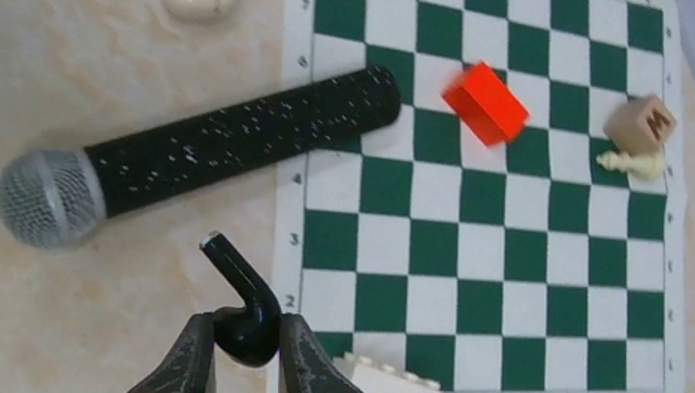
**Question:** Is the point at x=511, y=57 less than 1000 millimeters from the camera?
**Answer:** yes

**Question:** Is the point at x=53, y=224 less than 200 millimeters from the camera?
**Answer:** no

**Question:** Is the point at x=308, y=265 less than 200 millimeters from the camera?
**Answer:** no

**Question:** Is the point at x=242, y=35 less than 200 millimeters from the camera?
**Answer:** no

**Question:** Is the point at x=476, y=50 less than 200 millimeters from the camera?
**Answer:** no

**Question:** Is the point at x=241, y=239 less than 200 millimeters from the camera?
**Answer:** no

